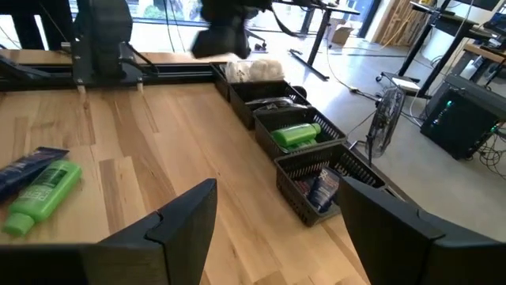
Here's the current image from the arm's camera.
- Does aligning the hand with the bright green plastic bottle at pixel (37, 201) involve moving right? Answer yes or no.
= no
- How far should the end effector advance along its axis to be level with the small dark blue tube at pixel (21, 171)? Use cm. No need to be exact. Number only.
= 19
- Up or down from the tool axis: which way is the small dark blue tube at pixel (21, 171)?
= down
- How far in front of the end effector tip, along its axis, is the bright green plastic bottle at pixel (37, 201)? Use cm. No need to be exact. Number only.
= 15
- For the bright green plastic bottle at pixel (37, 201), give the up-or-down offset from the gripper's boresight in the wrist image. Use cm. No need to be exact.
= down 11
